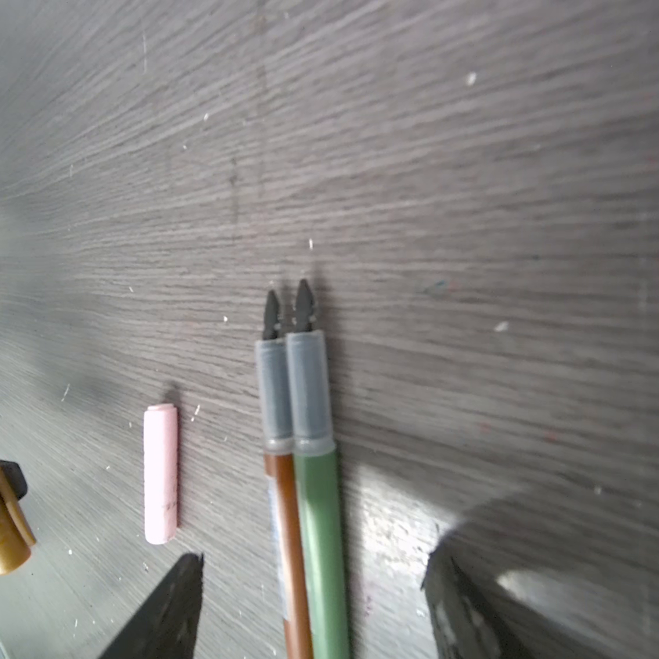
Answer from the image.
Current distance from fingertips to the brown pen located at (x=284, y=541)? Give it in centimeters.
1.9

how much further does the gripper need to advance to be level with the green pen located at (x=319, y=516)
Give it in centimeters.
1.3

